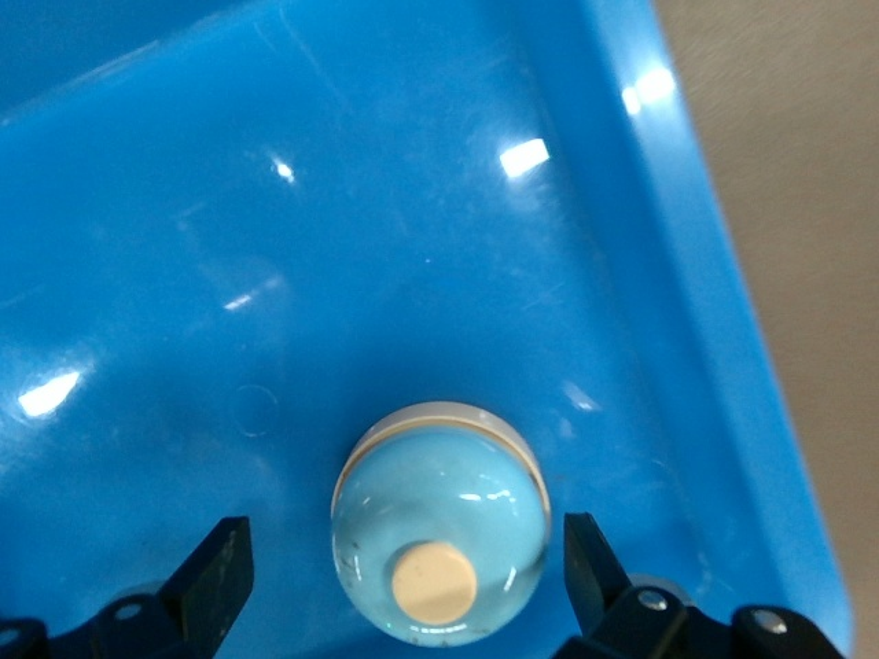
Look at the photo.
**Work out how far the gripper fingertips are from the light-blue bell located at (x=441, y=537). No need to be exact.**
3 centimeters away.

